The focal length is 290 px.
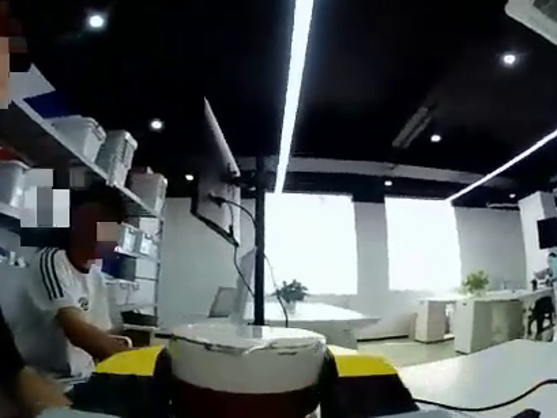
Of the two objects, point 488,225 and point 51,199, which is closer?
point 51,199

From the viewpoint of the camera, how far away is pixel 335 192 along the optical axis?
4.941 meters

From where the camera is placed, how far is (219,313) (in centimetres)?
277.2

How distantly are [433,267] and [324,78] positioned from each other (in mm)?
3803

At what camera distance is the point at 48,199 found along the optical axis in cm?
129.3

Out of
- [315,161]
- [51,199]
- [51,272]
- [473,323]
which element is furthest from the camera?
[315,161]

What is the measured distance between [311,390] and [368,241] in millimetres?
4878

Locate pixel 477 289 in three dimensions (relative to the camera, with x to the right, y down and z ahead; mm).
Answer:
(2823, 1062, 3202)

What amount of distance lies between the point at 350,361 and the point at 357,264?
4709mm

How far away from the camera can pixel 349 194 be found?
16.249ft

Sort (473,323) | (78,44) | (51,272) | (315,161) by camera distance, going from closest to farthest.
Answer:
(51,272)
(78,44)
(473,323)
(315,161)

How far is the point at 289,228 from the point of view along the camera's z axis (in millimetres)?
4660

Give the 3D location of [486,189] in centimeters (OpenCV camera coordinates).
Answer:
(431.7, -43.1, 476.6)

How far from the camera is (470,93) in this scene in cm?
252.3

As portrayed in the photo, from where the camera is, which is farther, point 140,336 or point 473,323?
point 473,323

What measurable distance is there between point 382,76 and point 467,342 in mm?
3265

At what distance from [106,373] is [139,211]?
10.575 ft

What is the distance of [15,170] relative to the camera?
1.010 meters

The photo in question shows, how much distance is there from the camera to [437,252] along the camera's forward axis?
4.680m

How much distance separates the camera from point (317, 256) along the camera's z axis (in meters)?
4.539

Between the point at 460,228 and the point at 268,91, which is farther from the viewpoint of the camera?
the point at 460,228

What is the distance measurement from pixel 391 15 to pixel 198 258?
13.533 ft

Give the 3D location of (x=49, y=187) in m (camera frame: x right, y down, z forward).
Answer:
(-1.350, -0.148, 1.312)
